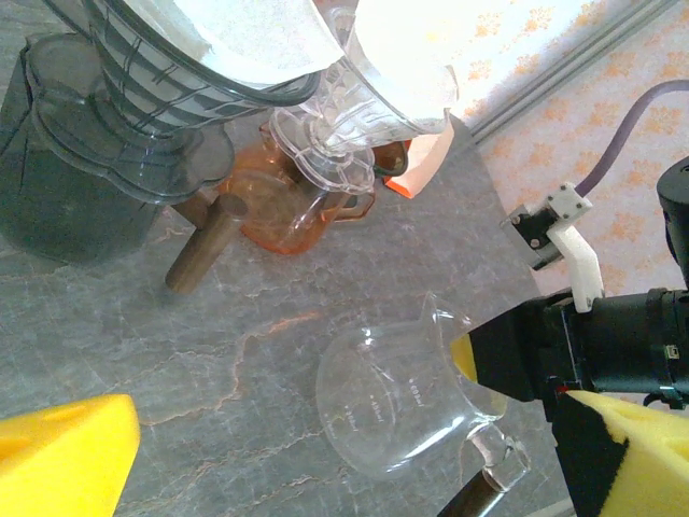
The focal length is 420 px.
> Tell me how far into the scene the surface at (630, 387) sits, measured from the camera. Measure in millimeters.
234
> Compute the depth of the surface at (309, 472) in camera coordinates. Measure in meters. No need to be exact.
0.29
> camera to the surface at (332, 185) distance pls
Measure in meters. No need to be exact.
0.30
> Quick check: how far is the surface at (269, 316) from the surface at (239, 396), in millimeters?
69
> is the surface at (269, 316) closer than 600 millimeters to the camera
yep
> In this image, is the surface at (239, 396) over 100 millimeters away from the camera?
yep
